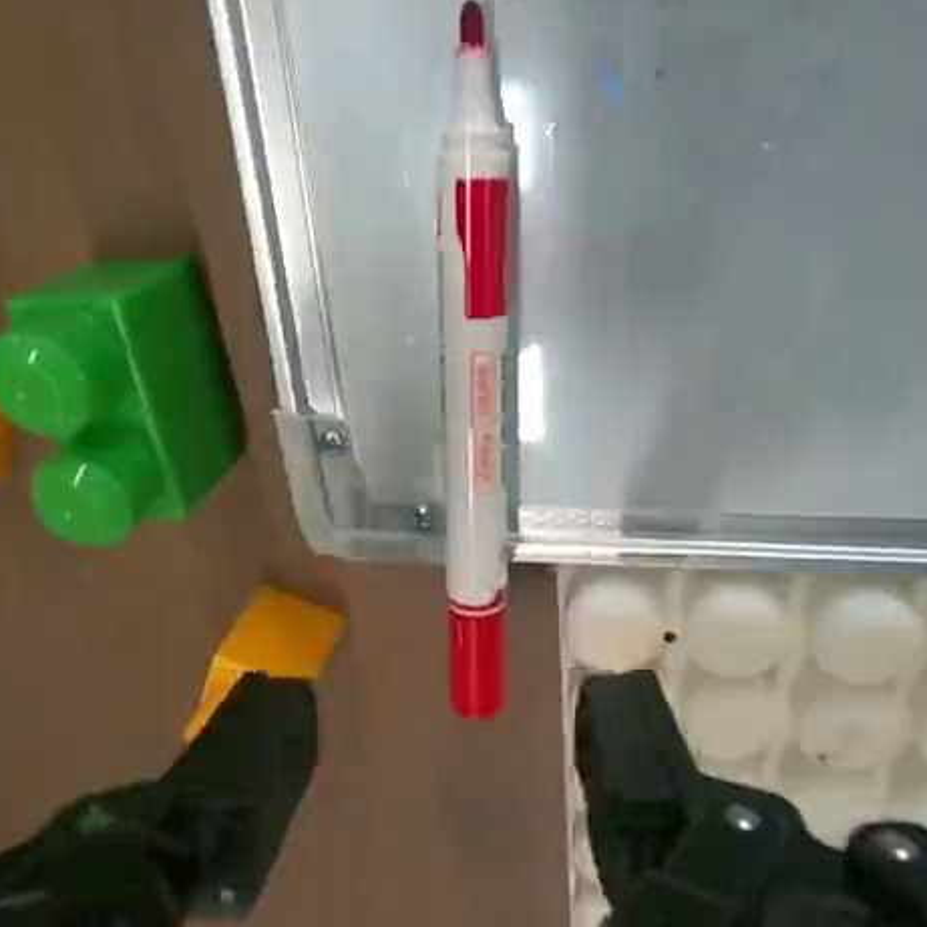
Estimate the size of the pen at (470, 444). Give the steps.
Actual size ≈ 16.7 cm
Edge pixels: (466, 714), (478, 5)
Apparent size = sqrt((478 - 466)^2 + (714 - 5)^2) = 709 px
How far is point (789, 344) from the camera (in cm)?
17.1
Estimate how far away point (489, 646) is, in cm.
20.2
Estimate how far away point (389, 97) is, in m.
0.16
